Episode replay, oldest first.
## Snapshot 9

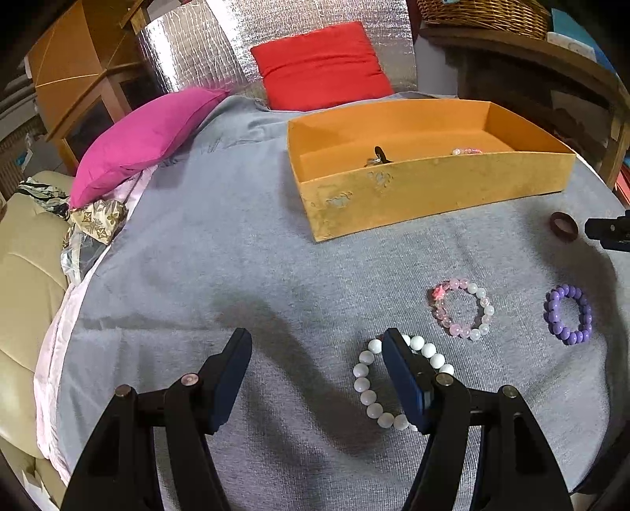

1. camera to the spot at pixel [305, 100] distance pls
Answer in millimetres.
586 millimetres.
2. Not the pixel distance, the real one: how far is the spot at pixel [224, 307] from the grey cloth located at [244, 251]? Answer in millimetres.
63 millimetres.
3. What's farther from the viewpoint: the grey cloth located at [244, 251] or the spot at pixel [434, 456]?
The grey cloth located at [244, 251].
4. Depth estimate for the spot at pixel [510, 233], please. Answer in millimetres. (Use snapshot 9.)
170 millimetres.
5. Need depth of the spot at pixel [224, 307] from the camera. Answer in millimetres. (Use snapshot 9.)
199 millimetres.
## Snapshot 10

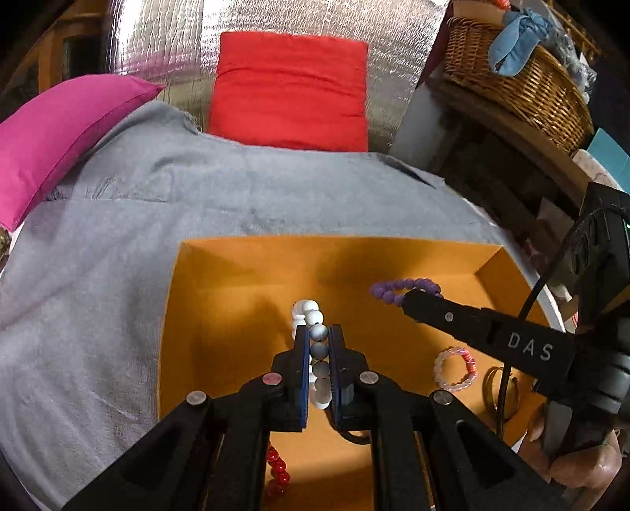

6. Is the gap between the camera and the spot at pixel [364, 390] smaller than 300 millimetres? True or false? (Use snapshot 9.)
True.
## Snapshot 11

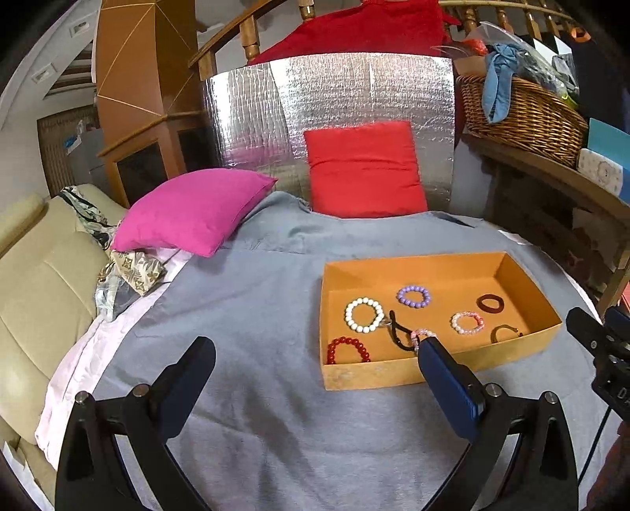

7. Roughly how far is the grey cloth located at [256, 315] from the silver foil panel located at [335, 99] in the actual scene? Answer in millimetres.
820 millimetres.
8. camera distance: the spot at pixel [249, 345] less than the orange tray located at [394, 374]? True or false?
False.
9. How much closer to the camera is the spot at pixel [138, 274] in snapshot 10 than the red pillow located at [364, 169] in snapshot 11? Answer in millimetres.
573 millimetres.
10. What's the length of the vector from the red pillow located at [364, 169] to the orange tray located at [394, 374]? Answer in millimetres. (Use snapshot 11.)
699 millimetres.
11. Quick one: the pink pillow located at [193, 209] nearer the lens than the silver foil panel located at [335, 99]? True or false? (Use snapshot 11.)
True.
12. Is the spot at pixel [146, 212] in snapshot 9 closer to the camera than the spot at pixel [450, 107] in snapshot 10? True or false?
True.
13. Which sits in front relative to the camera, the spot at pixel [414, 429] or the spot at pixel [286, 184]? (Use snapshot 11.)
The spot at pixel [414, 429].
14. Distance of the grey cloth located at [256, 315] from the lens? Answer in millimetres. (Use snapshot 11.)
409 millimetres.
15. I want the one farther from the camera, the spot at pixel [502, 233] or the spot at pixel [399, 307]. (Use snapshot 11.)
The spot at pixel [502, 233].
